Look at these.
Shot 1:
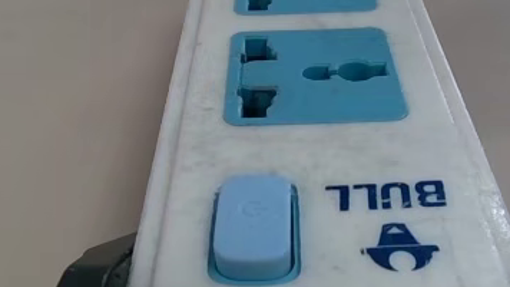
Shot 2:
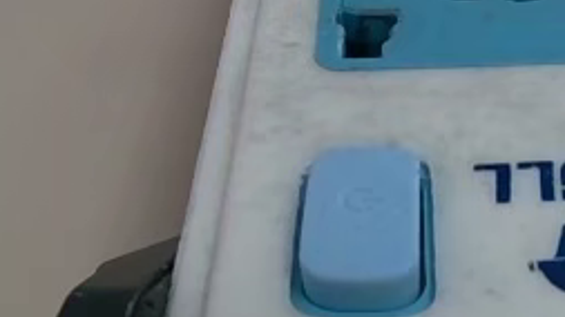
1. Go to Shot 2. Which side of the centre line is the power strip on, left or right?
right
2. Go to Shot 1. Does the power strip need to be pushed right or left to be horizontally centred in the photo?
left
